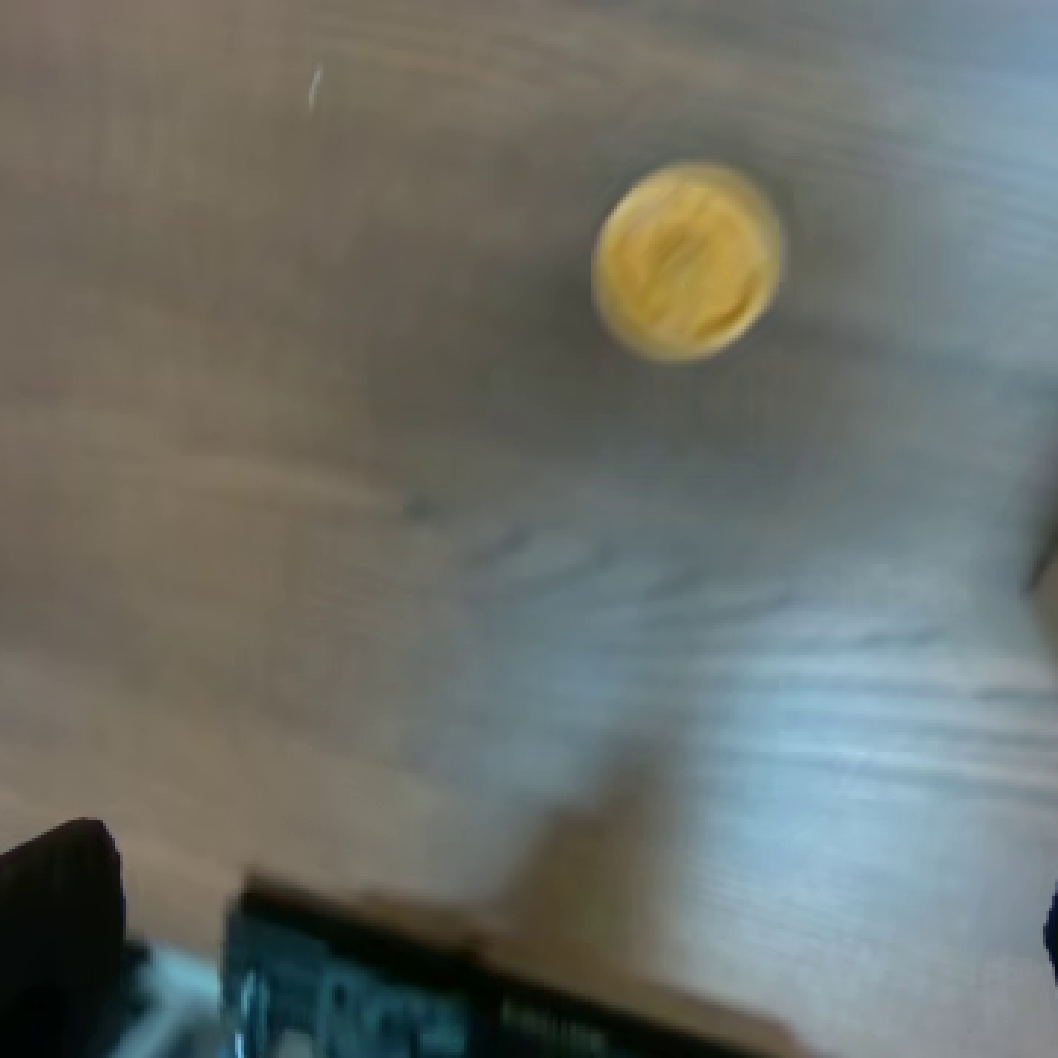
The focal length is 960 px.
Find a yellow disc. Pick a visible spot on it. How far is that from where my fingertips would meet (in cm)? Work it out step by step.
Where the fingertips would meet: at (584, 869), depth ≈ 9.5 cm
Yellow disc: at (686, 265), depth ≈ 27.3 cm
Forward = object depth − fingertip depth = 27.3 − 9.5 = 17.8 cm
Right of the fingertips ≈ 2.7 cm
Down from the fingertips ≈ -10.9 cm
Distance = √(forward² + right² + down²) = √(17.8² + 2.7² + (-10.9)²) = 21.0 cm
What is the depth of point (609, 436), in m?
0.320
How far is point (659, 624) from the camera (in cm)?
34.0
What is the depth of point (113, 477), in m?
0.373
